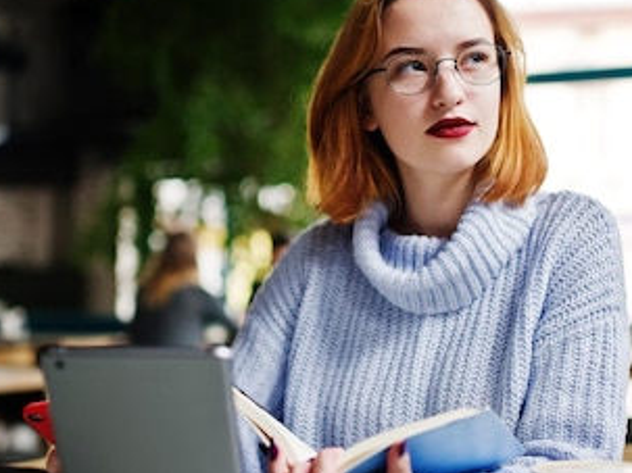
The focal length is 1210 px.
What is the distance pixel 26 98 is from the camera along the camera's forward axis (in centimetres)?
1132

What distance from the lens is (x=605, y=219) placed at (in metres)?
1.47

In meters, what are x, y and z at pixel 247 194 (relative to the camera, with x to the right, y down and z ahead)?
(-0.56, -0.34, 9.76)

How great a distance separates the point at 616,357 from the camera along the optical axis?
134 centimetres

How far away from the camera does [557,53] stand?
10027mm

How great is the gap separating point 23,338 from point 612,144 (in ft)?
16.1

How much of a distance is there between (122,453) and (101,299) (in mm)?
10284

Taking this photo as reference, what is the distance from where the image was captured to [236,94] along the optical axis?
31.9 ft

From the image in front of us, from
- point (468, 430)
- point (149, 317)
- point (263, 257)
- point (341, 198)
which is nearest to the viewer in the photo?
point (468, 430)

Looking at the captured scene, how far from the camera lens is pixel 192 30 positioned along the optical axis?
1000cm

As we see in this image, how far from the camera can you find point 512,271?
1467 mm

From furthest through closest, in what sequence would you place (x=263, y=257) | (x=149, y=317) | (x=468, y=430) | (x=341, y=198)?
(x=263, y=257) → (x=149, y=317) → (x=341, y=198) → (x=468, y=430)

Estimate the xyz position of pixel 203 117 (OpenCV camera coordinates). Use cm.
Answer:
(-90, -95, 970)

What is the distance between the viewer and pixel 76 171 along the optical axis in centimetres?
1140

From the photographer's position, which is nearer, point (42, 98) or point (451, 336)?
point (451, 336)

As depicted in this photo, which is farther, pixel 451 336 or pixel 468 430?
pixel 451 336

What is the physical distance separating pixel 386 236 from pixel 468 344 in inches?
8.6

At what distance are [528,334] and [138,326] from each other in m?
4.46

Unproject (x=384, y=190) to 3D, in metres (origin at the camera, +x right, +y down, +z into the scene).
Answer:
(0.10, -0.06, 1.69)

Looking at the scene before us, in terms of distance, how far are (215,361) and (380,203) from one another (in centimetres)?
77

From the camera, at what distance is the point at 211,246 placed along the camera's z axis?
10.5 m

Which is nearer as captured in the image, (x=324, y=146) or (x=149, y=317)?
(x=324, y=146)

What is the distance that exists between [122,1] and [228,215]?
2.11 m
